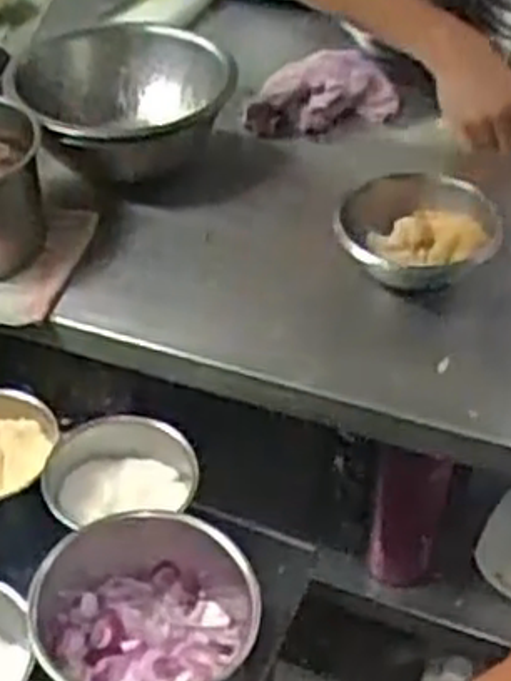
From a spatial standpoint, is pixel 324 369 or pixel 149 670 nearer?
pixel 149 670

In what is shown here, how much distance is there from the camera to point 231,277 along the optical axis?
3.425 ft

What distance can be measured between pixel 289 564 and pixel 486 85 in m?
0.51

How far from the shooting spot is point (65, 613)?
0.79m

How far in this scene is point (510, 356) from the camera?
0.95 metres

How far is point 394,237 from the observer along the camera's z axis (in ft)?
3.27

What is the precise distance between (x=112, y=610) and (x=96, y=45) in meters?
0.64

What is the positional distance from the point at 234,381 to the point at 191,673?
265mm

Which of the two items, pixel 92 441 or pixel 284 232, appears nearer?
pixel 92 441

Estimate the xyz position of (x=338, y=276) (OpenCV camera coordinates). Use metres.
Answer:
(0.079, -0.061, 1.040)

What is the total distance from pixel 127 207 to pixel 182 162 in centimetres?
7.3

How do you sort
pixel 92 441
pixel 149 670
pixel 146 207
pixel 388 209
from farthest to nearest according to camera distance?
pixel 146 207, pixel 388 209, pixel 92 441, pixel 149 670

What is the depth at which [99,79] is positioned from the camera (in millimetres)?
1183

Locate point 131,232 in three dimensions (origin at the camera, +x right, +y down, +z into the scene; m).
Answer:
(-0.124, -0.107, 1.070)

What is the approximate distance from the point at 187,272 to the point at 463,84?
31.9cm

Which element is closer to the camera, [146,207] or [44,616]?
[44,616]

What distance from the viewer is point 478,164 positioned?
3.580 feet

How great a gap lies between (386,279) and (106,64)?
434 mm

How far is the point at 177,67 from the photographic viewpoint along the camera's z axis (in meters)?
1.18

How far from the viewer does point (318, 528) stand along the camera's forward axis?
115.3 centimetres

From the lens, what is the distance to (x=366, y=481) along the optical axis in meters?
1.14

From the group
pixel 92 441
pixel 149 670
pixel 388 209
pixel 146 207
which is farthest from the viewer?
pixel 146 207

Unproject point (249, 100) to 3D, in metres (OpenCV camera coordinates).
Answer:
(-0.007, -0.263, 1.191)
